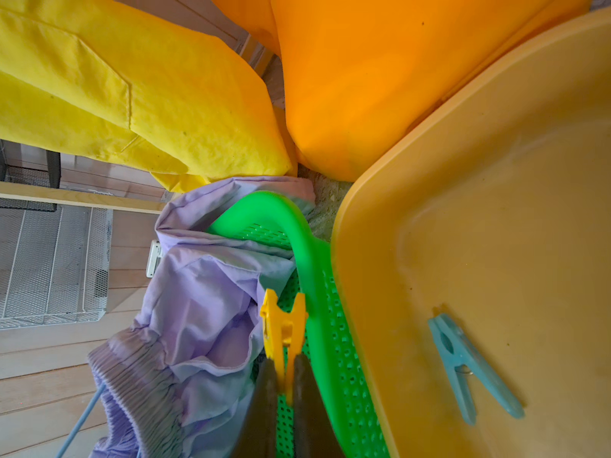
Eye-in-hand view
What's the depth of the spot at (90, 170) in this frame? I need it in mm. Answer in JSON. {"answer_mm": 691}
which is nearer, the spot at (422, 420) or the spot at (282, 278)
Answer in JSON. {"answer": "spot at (422, 420)"}
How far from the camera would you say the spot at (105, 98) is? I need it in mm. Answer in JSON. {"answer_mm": 139}
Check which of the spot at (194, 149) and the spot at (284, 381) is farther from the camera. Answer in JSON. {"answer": "spot at (194, 149)"}
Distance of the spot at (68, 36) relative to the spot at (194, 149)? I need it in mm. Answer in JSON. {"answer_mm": 87}
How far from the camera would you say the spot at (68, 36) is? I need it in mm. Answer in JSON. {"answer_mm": 117}
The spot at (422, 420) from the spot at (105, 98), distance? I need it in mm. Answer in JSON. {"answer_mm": 251}
